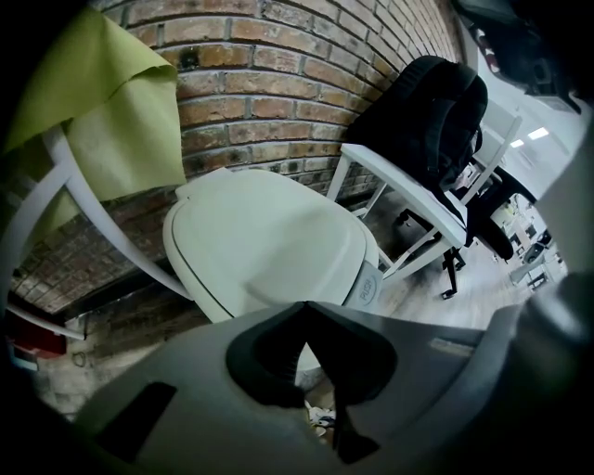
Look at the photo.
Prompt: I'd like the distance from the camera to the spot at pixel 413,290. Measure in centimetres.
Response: roughly 61.1 centimetres

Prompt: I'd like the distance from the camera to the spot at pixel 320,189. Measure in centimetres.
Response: roughly 61.5 centimetres

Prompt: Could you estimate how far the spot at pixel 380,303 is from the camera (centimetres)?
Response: roughly 54.4 centimetres

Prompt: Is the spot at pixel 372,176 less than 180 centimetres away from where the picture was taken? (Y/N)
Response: Y

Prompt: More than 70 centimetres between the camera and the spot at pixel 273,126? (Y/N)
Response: N

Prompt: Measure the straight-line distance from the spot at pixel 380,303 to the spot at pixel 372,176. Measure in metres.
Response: roughly 0.734 metres

